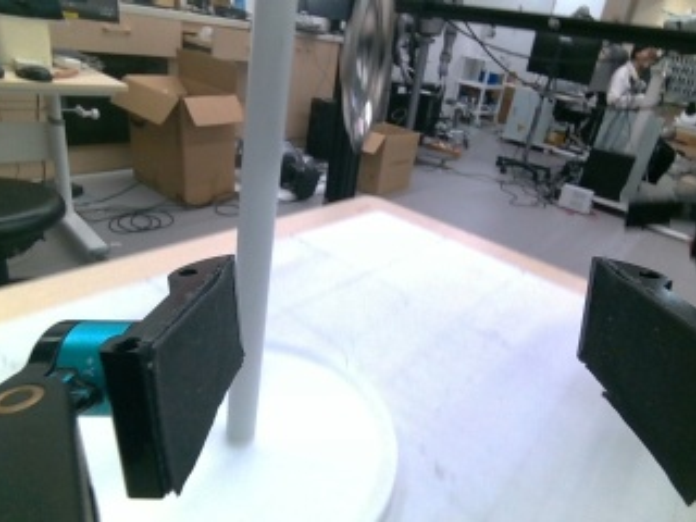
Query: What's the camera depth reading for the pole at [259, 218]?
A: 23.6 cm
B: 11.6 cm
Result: A
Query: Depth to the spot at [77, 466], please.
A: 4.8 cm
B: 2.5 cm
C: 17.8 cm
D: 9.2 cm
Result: A
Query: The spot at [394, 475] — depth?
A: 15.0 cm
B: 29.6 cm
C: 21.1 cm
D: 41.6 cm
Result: B
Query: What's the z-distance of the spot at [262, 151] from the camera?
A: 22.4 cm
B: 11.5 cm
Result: A
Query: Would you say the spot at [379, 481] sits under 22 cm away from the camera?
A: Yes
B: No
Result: B
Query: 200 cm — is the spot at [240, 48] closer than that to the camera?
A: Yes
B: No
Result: B
